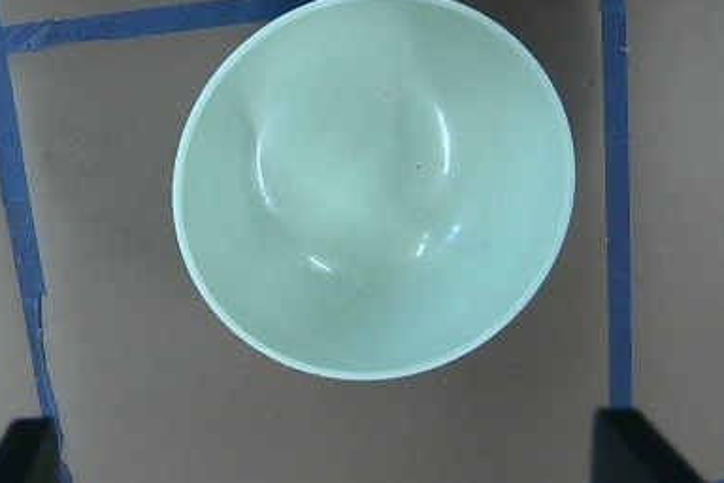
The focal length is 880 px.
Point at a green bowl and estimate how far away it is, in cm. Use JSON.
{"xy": [374, 183], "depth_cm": 34.5}
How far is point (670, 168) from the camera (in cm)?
35.6
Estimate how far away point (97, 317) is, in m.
0.352
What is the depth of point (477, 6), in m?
0.336
